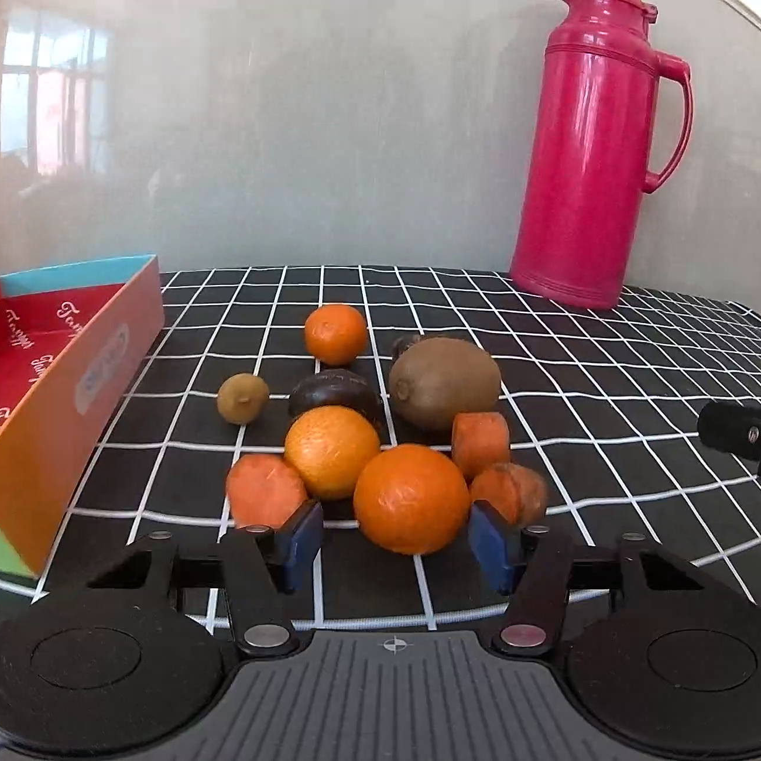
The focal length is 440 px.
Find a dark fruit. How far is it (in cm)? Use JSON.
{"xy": [335, 396], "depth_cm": 19.5}
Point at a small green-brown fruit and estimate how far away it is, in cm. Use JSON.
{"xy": [242, 398], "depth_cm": 20.9}
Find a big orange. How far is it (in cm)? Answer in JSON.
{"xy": [411, 498], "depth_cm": 14.6}
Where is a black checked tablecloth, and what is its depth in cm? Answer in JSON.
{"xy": [601, 410], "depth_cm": 26.7}
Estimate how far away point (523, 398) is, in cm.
26.8
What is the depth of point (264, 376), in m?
0.264
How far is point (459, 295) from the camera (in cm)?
41.0
